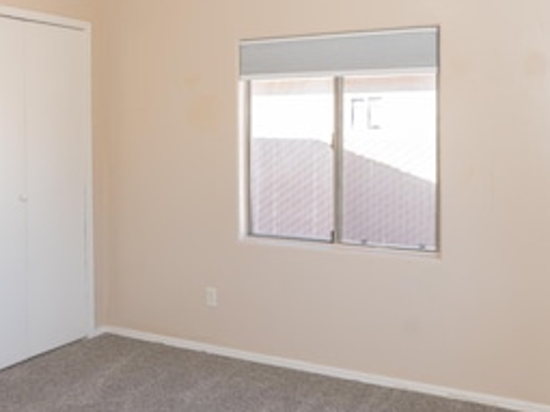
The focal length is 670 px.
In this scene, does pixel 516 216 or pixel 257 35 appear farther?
pixel 257 35

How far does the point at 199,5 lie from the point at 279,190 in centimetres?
125

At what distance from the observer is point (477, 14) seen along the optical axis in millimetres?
3329

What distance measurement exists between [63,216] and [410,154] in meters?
2.23

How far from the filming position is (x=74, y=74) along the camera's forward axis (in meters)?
4.32

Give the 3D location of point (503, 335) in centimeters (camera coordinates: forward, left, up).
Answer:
(338, -116, -66)

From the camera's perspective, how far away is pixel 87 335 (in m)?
4.53

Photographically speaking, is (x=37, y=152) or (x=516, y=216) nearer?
(x=516, y=216)

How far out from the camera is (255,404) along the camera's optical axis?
3435 millimetres

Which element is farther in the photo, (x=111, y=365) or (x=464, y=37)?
(x=111, y=365)

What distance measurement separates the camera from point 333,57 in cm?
374

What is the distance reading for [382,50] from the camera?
3.60 metres

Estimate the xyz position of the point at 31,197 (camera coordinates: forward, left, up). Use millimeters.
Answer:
(4079, 1472, 53)

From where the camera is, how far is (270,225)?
4178mm

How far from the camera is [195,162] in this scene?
4.23m

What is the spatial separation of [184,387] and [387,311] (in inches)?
46.7

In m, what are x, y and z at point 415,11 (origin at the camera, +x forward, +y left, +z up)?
(3.48, -0.74, 1.02)

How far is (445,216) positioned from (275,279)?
43.8 inches

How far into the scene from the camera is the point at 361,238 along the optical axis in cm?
385

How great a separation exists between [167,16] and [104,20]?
1.67 feet

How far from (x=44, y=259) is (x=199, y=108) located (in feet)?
4.42
